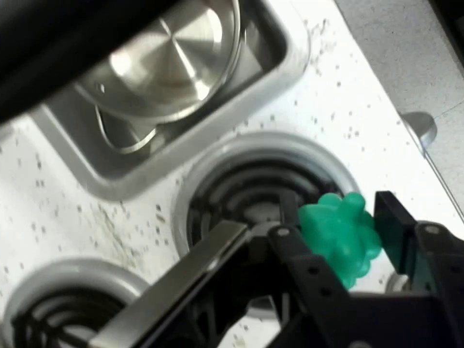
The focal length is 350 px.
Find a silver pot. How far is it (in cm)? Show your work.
Location: (153, 82)
Endpoints: (110, 114), (240, 16)
Span in the image = √((240 - 110)² + (114 - 16)²) = 163 px
True span ≈ 11.1 cm
Depth = focal length · true span / span in the image = 350 · 11.1 / 163 = 23.8 cm
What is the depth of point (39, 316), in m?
0.267
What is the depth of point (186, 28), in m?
0.233
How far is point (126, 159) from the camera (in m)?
0.254
